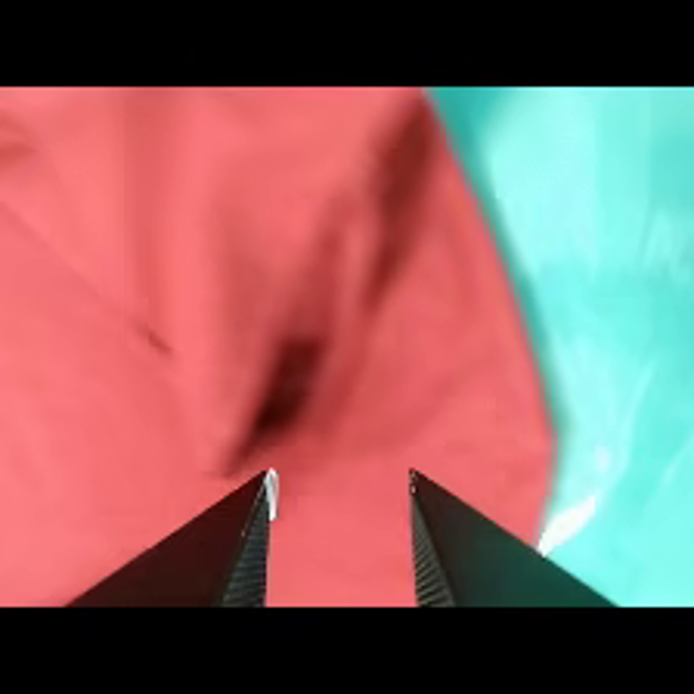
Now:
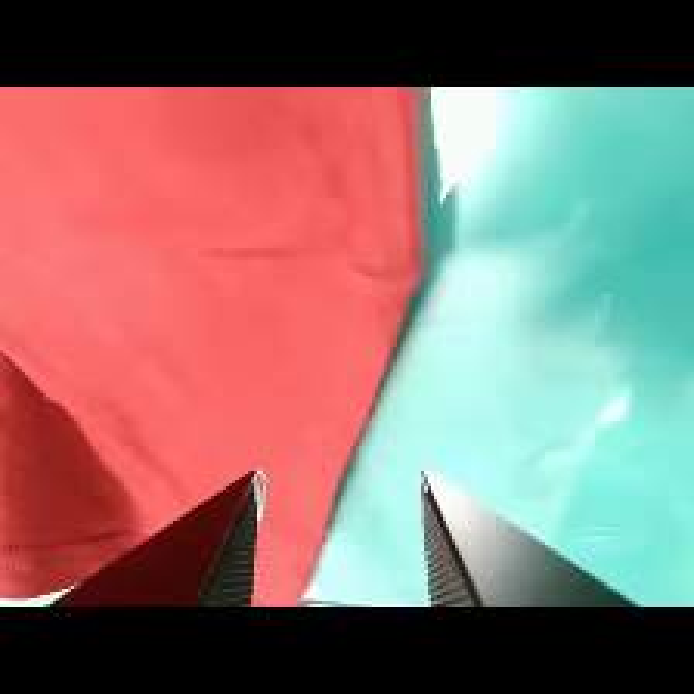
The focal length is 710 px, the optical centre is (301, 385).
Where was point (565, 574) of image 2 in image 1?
on the gripper
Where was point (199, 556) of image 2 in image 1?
on the gripper
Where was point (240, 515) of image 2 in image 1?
on the gripper
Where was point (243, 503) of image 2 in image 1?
on the gripper
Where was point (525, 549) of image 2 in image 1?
on the gripper
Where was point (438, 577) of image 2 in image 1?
on the gripper
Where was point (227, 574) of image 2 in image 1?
on the gripper
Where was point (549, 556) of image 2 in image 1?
on the gripper
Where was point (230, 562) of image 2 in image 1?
on the gripper
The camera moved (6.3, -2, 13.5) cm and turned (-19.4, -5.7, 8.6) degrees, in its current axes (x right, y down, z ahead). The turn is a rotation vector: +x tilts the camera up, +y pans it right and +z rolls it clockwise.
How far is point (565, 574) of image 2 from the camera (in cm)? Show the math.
Match in image 1: it moves with the camera, so can't triangulate
Depth ≈ 11.1 cm
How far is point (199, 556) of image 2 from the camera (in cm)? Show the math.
Match in image 1: it moves with the camera, so can't triangulate
Depth ≈ 12.0 cm
